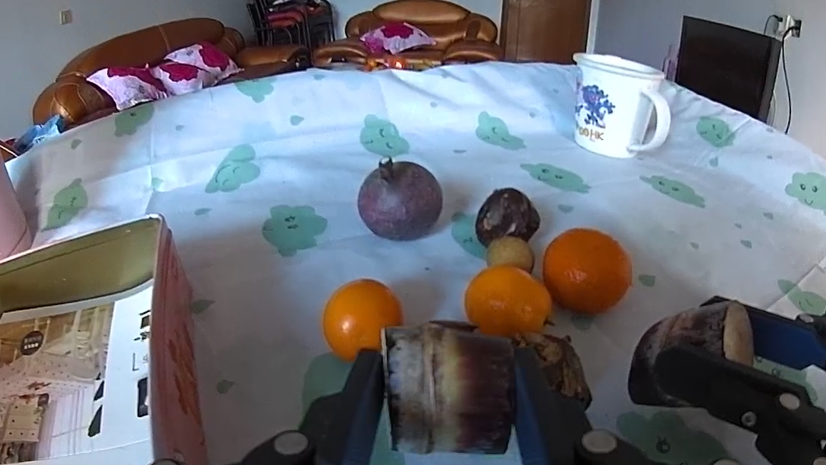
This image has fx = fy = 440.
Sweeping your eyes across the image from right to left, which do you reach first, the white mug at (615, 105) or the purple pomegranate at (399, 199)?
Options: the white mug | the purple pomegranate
the white mug
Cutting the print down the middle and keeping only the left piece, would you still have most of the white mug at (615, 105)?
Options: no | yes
no
